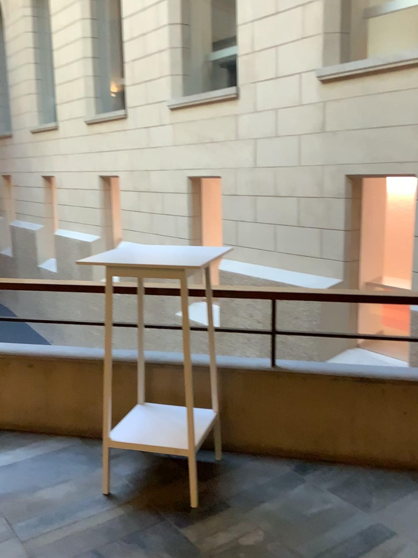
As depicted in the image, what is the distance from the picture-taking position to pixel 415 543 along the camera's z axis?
8.16ft

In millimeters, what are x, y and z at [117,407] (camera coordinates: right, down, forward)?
(-520, 729, 3332)

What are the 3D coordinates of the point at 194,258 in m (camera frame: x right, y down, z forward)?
(-0.07, -0.10, 2.80)

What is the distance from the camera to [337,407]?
3.19 meters

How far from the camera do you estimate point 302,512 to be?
2.72m

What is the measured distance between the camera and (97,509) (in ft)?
9.06

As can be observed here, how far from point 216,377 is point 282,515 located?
866mm

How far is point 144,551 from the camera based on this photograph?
246 cm

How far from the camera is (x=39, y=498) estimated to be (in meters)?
2.86

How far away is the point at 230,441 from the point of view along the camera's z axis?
3.35 metres

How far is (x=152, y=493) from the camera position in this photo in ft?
9.44

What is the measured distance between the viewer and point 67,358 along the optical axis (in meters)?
3.54

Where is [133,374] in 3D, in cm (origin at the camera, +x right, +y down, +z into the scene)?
(-44, 55, 340)

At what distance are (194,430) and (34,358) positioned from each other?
1257 mm
